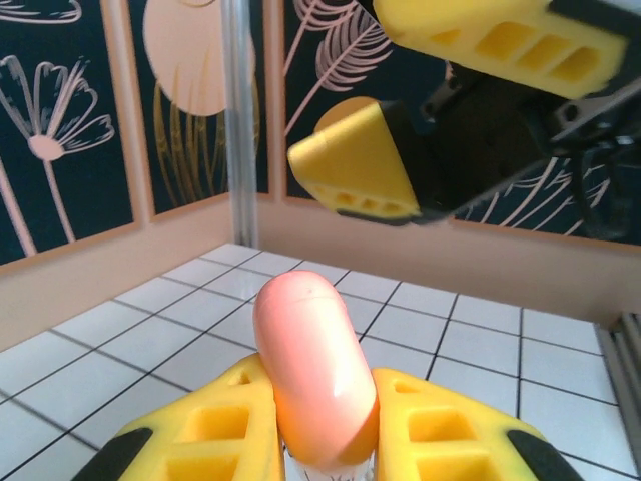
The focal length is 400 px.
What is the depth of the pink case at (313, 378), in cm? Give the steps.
Physical size ≈ 1.9 cm
Endpoints: (274, 389), (368, 364)
Size in pixels = sqrt((368 - 274)^2 + (389 - 364)^2) = 97 px
Depth = focal length * physical size / size in pixels = 400 * 1.9 / 97 = 7.8 cm
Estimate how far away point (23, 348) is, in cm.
51.4
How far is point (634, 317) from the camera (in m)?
0.62
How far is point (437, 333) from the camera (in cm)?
56.6
